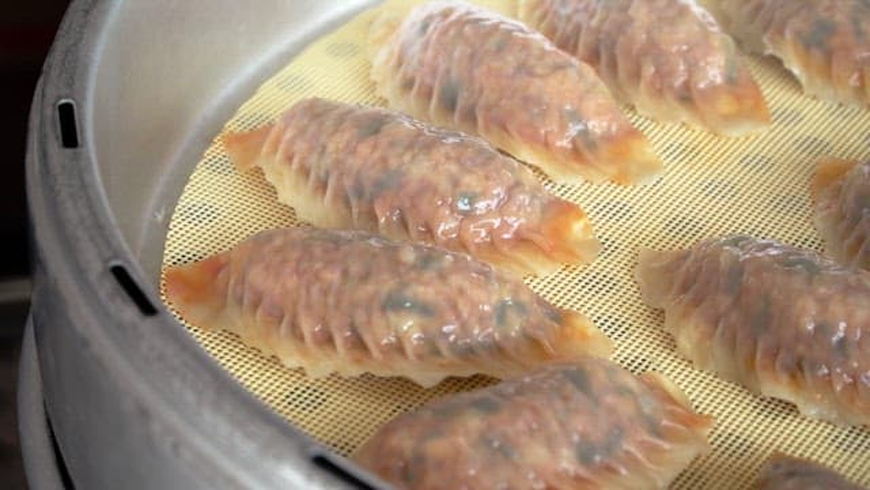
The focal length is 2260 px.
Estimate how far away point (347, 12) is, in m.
0.575
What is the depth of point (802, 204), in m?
0.523
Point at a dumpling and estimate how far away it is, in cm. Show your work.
Location: (377, 306)
Opposite edges: (165, 278), (609, 343)
Span in the image = sqrt((609 - 165)**2 + (343 - 278)**2) = 449 px
Physical span ~ 9.5 cm
Depth = focal length * physical span / span in the image = 2260 * 9.5 / 449 = 47.8 cm
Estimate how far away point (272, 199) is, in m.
0.516
